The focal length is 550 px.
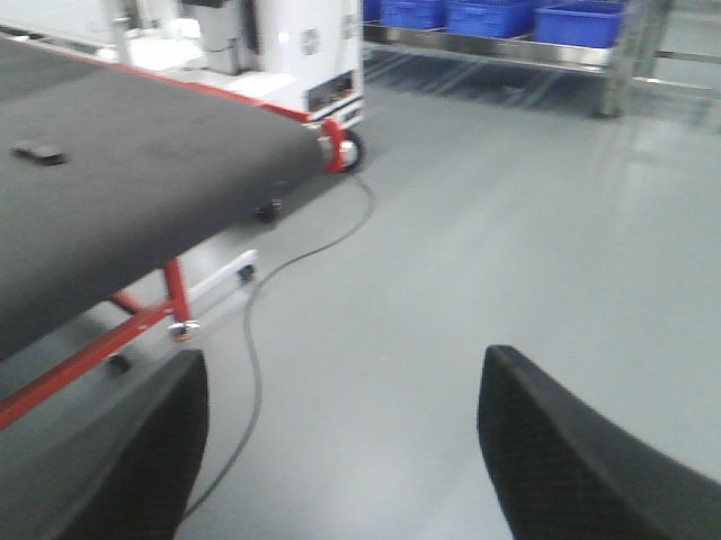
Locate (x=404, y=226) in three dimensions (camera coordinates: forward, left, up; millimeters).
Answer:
(2110, -221, 74)

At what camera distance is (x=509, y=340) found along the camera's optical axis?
157.8 cm

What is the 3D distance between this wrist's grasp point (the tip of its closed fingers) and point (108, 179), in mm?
763

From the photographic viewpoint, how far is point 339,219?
2.178 m

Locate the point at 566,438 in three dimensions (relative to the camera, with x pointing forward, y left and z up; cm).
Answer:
(8.3, -3.3, -2.9)

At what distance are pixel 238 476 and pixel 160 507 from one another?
129.7cm

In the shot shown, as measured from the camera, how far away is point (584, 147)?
2578 millimetres

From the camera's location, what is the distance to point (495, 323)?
64.60 inches

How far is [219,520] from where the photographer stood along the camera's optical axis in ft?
3.919

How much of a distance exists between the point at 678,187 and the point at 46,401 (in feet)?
7.675

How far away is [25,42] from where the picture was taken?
4.910 feet

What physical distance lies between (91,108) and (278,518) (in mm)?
903

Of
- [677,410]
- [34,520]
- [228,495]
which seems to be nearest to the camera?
[34,520]

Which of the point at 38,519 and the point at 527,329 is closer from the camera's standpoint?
the point at 38,519

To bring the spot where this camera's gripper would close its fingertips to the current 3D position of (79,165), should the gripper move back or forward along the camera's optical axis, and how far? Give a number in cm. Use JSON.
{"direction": "forward", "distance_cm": 70.7}

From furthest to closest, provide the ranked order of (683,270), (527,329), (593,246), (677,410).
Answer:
(593,246) → (683,270) → (527,329) → (677,410)

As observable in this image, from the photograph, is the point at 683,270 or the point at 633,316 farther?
the point at 683,270

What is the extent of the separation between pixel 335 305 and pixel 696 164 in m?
1.736

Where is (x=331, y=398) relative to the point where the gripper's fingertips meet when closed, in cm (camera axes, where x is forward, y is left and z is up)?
(132.3, 3.9, -36.6)

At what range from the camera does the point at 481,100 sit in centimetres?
315.6

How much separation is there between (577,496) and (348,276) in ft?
5.902

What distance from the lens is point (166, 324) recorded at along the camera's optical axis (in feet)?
5.654

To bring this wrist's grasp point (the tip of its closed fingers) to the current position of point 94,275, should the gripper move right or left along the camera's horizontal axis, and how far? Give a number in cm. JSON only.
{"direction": "left", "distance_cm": 30.6}

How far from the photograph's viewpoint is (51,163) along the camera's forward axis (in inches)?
32.82

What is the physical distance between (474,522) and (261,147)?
0.779m

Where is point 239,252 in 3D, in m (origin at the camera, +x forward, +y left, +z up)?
(2.035, 0.392, -0.024)
